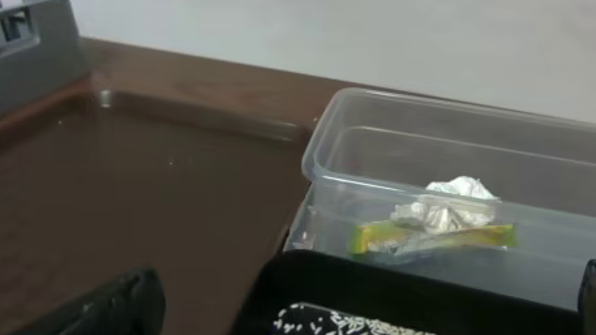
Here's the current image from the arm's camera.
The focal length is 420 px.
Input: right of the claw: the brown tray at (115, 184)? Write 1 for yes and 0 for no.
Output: 0
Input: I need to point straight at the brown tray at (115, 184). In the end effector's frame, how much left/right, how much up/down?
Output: Shift 218 mm left and 112 mm down.
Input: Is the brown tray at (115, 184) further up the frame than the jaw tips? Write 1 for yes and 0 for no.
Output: 1.
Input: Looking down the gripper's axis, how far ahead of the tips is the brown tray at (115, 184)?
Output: The brown tray at (115, 184) is 247 mm ahead.
